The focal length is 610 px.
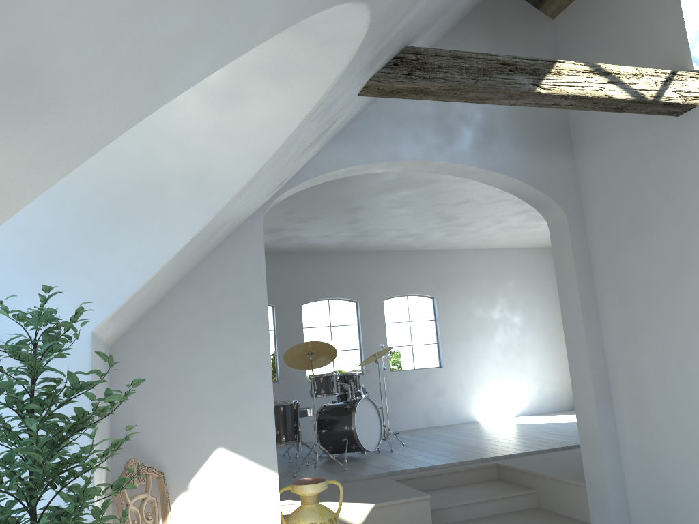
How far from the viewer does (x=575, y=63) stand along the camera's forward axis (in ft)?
12.4

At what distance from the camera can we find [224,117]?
8.43ft

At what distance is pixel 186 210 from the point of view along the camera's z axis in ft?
9.21

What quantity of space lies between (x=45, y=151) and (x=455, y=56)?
3020mm

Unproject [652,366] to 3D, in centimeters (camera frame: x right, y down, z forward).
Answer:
(224, 78, 448)

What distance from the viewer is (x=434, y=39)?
4517mm

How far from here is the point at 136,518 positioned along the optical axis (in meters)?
3.39

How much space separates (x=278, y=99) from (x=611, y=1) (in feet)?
11.6

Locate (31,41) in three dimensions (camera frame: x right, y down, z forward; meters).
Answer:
(-0.34, -0.24, 0.65)

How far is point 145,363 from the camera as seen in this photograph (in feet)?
12.7

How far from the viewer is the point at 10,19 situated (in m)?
0.60

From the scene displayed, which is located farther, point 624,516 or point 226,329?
point 624,516

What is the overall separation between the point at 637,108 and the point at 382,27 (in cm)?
247

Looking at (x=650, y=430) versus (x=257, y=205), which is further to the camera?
(x=650, y=430)

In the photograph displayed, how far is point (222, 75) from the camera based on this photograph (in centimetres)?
236

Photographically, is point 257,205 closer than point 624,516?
Yes

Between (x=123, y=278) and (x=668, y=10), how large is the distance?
13.3 ft

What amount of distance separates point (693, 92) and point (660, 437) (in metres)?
2.44

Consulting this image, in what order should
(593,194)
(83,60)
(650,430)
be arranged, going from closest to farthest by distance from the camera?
(83,60) → (650,430) → (593,194)

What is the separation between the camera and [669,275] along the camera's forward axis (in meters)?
4.31

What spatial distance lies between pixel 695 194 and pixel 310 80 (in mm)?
2989

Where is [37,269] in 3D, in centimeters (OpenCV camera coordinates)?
(-137, 3, 267)

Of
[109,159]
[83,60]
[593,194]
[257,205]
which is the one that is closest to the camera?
[83,60]
